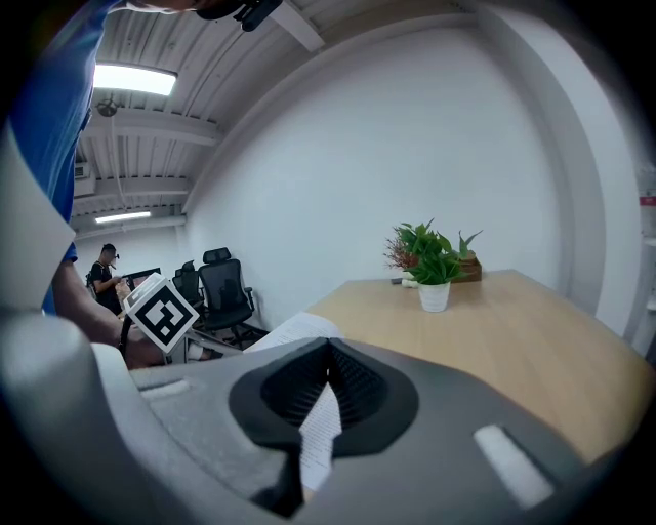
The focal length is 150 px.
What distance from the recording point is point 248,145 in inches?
53.67

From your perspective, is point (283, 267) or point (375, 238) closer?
point (375, 238)

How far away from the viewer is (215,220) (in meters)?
1.946

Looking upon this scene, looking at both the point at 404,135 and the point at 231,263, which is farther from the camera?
the point at 231,263

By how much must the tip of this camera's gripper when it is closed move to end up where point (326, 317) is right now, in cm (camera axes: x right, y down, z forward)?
(-0.6, 15.6, 44.3)

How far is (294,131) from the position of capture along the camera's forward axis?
105.3 centimetres

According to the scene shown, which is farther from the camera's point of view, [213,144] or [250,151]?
[213,144]

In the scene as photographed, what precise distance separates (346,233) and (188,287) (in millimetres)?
2529

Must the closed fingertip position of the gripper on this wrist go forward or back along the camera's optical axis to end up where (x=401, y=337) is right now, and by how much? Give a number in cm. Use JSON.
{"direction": "forward", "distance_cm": 24.2}

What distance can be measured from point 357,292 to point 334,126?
1.129 metres

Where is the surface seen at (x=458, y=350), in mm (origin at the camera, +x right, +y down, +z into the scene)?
(276, 192, 245)

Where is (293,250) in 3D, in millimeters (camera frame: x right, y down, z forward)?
(-304, -86, 1262)

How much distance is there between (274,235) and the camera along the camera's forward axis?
135.0 centimetres

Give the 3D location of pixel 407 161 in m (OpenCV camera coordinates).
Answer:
(0.440, -0.566, 0.731)

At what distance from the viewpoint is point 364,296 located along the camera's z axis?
688 mm

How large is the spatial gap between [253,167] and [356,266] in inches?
56.54

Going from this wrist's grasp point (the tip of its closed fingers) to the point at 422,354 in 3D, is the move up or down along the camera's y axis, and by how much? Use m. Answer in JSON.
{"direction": "down", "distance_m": 0.148}

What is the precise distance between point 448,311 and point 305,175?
3.904 feet

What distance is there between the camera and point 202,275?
4.987 feet

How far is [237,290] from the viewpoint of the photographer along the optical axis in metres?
1.701

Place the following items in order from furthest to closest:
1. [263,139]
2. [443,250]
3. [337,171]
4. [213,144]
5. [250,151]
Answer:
[213,144]
[250,151]
[263,139]
[337,171]
[443,250]

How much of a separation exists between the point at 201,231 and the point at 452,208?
11.391 ft

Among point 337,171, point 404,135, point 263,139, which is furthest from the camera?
point 263,139

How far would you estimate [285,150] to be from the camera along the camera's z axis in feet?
3.704

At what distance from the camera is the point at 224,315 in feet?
4.843

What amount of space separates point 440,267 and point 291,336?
1.409ft

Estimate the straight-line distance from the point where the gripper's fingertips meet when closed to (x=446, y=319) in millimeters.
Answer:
444
